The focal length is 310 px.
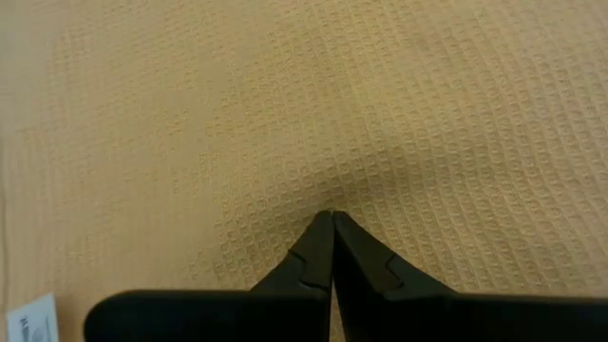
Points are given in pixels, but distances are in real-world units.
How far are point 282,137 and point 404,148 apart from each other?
0.146 ft

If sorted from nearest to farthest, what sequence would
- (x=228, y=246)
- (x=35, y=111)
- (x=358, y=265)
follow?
(x=358, y=265) < (x=228, y=246) < (x=35, y=111)

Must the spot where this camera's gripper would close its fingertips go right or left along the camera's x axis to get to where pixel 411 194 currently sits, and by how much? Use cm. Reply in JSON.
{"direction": "right", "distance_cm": 2.7}

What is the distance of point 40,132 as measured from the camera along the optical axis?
0.14 meters

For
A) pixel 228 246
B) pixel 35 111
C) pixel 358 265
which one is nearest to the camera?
pixel 358 265

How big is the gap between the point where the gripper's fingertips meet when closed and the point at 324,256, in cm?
3.6

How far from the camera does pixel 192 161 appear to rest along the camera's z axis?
0.12 metres

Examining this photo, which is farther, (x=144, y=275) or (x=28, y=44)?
(x=28, y=44)

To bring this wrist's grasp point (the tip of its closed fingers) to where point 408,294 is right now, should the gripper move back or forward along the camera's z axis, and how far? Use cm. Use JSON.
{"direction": "back", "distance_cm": 5.3}

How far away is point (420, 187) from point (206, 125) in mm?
86

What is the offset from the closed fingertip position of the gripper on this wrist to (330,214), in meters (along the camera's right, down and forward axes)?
(-0.002, -0.005, -0.007)

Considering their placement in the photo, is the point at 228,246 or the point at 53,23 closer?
the point at 228,246

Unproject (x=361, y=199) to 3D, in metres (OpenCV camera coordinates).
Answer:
(0.020, 0.010, 0.112)

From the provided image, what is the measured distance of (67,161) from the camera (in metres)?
0.14

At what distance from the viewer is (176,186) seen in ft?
0.41

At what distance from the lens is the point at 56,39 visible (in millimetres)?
145

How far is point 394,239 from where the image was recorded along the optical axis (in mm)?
108

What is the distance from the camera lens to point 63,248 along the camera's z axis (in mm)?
129

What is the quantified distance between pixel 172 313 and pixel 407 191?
0.297ft

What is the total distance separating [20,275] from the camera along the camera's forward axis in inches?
5.03

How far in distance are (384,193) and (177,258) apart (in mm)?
82

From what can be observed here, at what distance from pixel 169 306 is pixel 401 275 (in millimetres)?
47

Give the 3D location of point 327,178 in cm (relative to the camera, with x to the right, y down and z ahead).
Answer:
(0.8, 0.2, 11.1)

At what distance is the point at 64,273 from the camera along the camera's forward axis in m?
0.13

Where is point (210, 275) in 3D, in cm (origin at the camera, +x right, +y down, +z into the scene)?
(-3.5, 3.8, 11.5)

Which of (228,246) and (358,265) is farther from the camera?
(228,246)

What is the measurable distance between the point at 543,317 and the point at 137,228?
13.1cm
